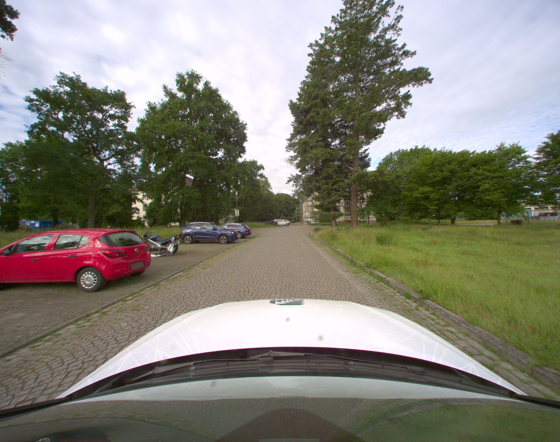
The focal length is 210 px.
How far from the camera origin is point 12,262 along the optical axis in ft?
16.4

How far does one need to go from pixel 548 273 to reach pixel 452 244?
4.72m

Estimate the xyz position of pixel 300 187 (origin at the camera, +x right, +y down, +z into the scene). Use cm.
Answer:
(241, -476, 3107)

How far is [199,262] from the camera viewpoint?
8541 millimetres

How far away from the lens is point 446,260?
699 centimetres

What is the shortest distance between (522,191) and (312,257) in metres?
30.6

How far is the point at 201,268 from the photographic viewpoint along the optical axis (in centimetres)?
737

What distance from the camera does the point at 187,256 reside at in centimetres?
1002

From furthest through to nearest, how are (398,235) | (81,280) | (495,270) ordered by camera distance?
(398,235), (495,270), (81,280)

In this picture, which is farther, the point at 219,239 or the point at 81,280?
the point at 219,239

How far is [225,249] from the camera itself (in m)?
12.3

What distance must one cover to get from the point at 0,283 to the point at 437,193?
37.5m

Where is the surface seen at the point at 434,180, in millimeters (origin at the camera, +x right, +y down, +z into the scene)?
(20914, -5344, 29049)

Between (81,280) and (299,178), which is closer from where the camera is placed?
(81,280)

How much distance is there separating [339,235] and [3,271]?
1502 cm

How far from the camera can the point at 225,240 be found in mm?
15261

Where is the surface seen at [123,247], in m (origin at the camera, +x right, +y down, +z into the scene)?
(-4.16, 0.72, 5.45)

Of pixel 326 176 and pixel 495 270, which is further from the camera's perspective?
pixel 326 176

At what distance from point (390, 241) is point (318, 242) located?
19.0 feet

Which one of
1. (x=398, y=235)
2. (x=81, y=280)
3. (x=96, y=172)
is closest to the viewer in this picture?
(x=81, y=280)

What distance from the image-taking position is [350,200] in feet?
105

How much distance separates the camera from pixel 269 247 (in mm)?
12225

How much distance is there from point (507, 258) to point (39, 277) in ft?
45.2
